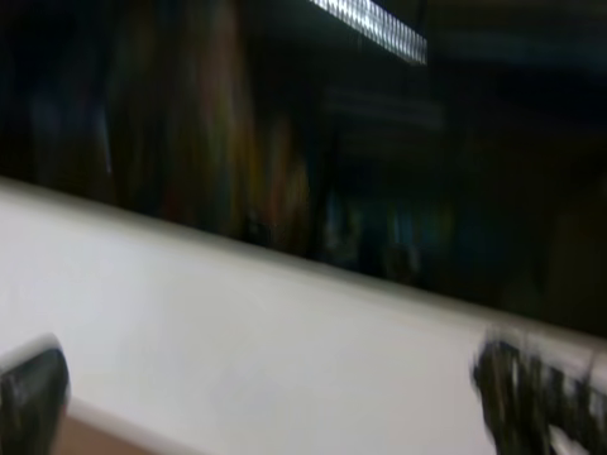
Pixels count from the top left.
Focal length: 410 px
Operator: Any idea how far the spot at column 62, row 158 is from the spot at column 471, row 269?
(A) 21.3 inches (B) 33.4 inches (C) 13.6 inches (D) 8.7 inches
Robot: B
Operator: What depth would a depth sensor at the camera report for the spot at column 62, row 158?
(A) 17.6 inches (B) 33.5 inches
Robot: B
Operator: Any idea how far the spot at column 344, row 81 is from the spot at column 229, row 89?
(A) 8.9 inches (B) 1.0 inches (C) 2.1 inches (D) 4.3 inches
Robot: A
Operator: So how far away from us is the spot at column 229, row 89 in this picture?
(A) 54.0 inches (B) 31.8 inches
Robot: B
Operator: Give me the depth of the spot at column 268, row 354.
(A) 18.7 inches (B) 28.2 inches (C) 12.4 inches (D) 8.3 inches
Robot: B
